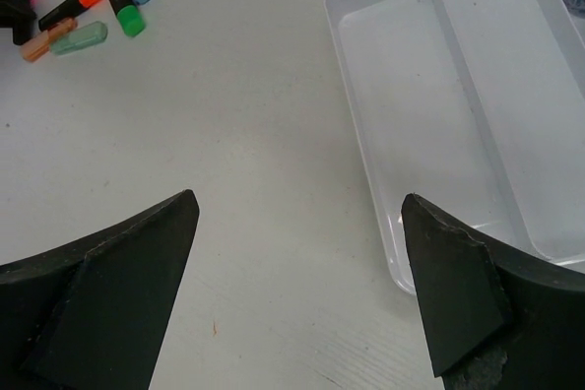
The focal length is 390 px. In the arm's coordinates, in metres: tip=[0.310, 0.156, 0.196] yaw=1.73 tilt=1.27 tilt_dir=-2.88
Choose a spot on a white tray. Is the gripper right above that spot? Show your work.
White tray: pixel (487, 106)
Where the gripper would land: (374, 255)
Offset right in the picture ~ 0.098 m
Offset up in the picture ~ 0.116 m
Picture right, in the arm's axes = (cos(yaw), sin(yaw)) = (cos(1.73), sin(1.73)) = (-0.159, 0.987)
Picture up, in the arm's axes = (-sin(yaw), cos(yaw)) = (-0.987, -0.159)
Move = offset right * picture right + offset up * picture up = 0.098 * (-0.159, 0.987) + 0.116 * (-0.987, -0.159) = (-0.130, 0.078) m
New position = tip + move = (0.310, 0.156) + (-0.130, 0.078) = (0.180, 0.234) m
Distance to move = sqrt((-0.130)**2 + 0.078**2) = 0.152 m
Lined up (within 0.02 m)? 0.152 >= 0.02, so no
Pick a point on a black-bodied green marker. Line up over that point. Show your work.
Black-bodied green marker: pixel (128, 15)
Where the gripper would land: (374, 255)
Offset right in the picture ~ -0.276 m
Offset up in the picture ~ 0.281 m
Picture right, in the arm's axes = (cos(yaw), sin(yaw)) = (cos(1.73), sin(1.73)) = (-0.159, 0.987)
Picture up, in the arm's axes = (-sin(yaw), cos(yaw)) = (-0.987, -0.159)
Move = offset right * picture right + offset up * picture up = -0.276 * (-0.159, 0.987) + 0.281 * (-0.987, -0.159) = (-0.233, -0.317) m
New position = tip + move = (0.310, 0.156) + (-0.233, -0.317) = (0.077, -0.161) m
Distance to move = sqrt((-0.233)**2 + (-0.317)**2) = 0.393 m
Lined up already (within 0.02 m)? 0.393 >= 0.02, so no
